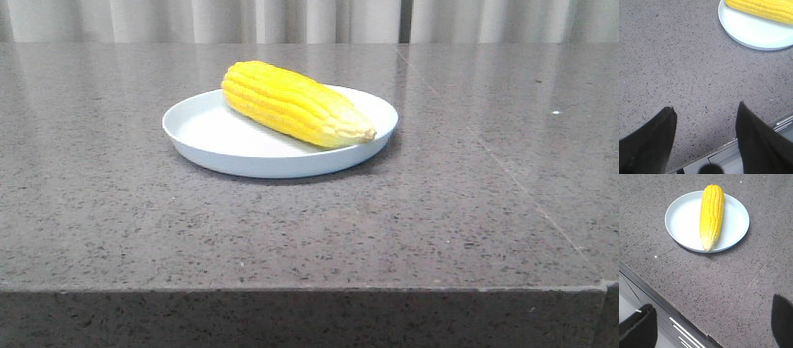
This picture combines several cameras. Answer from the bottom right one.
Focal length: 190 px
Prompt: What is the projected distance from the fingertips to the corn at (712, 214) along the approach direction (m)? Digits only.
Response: 0.298

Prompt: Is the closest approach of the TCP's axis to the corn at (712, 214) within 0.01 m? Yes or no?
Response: no

